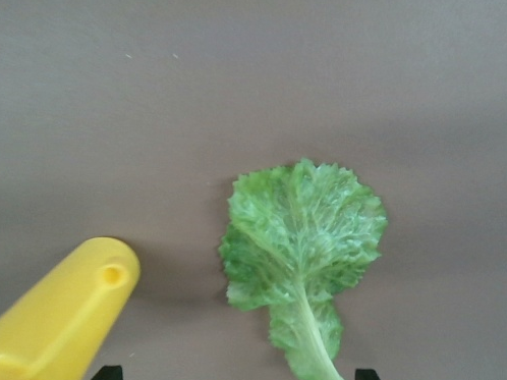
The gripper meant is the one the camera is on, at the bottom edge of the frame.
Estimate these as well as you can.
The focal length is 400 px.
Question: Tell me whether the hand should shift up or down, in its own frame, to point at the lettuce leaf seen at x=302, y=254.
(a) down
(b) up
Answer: b

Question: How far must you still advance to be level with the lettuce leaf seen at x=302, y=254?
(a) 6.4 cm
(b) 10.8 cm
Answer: b

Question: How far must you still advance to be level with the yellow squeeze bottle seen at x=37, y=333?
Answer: 0.7 cm

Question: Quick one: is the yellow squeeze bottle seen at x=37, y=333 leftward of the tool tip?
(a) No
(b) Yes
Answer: b

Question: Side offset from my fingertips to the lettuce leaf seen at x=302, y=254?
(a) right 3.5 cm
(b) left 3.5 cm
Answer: a

